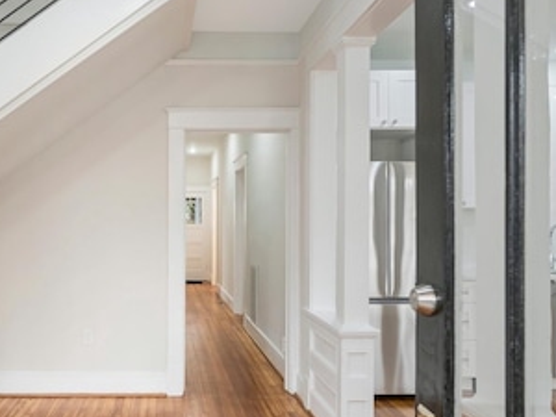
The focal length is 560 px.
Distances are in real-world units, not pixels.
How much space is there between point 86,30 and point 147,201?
1.46 metres

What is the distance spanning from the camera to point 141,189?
4.11 m

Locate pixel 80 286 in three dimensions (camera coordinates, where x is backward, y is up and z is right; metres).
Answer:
(-3.99, -0.58, -1.48)

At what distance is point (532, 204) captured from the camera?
0.71 m

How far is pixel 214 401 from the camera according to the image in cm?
393

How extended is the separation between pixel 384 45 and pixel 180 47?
165 cm

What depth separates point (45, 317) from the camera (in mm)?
3919

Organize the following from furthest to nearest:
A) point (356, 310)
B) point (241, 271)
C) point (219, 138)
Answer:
point (219, 138), point (241, 271), point (356, 310)

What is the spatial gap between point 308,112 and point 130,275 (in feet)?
5.66

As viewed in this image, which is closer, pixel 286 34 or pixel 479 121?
pixel 479 121

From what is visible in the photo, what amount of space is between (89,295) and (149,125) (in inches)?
53.1

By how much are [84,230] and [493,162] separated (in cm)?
361

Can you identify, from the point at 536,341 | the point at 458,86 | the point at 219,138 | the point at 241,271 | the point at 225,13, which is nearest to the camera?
the point at 536,341

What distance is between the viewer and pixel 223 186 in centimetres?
1004

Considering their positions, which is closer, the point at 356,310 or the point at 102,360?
the point at 356,310

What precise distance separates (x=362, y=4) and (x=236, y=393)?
273 cm

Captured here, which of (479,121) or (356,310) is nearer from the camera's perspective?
(479,121)

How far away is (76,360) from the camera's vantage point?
12.9 ft

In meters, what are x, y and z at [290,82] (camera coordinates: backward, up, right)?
(-4.37, 0.92, 0.05)

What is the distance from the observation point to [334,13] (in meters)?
3.49

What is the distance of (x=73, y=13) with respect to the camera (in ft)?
9.73

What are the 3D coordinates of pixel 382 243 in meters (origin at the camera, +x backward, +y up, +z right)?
(-4.25, -0.27, 0.71)

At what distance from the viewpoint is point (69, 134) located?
4013 millimetres
